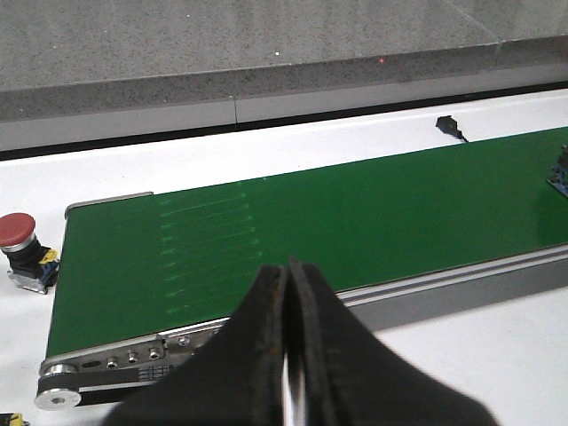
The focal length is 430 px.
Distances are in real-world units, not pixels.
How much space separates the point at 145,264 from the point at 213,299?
68mm

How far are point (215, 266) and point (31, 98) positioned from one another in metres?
0.338

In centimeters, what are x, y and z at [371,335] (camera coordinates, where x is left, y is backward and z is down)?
(-1.5, -7.8, 2.5)

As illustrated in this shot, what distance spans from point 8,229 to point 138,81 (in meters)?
0.234

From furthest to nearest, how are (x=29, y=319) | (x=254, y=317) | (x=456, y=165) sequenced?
(x=456, y=165) > (x=29, y=319) > (x=254, y=317)

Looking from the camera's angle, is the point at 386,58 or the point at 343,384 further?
the point at 386,58

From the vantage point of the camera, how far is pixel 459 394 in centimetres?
6.1

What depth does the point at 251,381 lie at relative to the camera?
0.063 meters

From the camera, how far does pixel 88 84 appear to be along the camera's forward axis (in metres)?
0.520

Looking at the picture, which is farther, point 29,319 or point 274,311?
point 29,319

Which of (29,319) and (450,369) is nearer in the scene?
(450,369)

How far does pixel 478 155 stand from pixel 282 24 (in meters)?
0.352

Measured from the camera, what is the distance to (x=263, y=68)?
552 millimetres

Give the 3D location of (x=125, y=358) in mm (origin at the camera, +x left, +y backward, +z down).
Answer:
(112, -309, 116)

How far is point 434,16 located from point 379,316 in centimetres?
50.1

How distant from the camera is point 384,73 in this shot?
23.47 inches

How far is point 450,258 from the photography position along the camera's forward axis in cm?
36.0

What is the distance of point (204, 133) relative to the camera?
609mm

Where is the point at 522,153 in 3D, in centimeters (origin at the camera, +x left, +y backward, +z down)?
(-24.9, -46.0, -4.2)

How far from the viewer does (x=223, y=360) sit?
6.9 cm

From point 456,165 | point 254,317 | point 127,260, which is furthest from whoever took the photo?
point 456,165

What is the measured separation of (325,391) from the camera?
64mm

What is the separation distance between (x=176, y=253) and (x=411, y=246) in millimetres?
199
